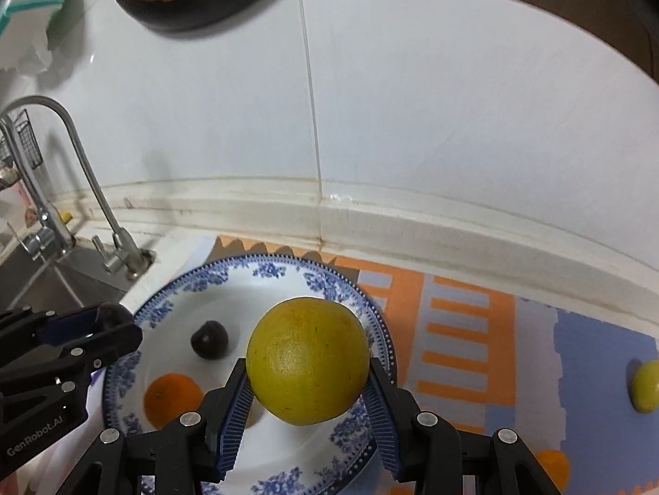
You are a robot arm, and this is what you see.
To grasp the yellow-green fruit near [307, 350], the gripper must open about 0.043 m.
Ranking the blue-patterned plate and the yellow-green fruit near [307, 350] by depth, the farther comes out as the blue-patterned plate.
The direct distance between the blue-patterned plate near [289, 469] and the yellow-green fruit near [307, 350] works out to 0.094 m.
